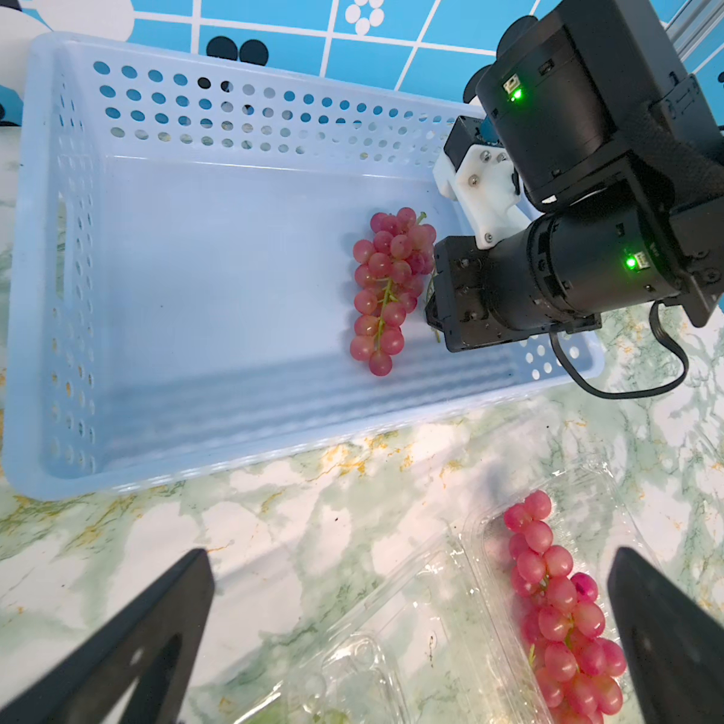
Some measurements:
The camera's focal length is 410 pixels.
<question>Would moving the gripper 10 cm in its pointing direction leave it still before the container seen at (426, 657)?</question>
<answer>no</answer>
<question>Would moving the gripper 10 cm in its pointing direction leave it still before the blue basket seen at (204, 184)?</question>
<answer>yes</answer>
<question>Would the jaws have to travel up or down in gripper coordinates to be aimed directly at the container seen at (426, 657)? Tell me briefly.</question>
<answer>The gripper should go down.</answer>
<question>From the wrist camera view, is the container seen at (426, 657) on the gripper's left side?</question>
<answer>no</answer>
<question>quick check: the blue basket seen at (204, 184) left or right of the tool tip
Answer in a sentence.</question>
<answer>Aligning the TCP with the blue basket seen at (204, 184) requires a shift to the left.</answer>
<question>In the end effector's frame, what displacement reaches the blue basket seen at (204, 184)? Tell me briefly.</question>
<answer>It's 16.2 cm left, 4.5 cm up and 28.7 cm forward.</answer>
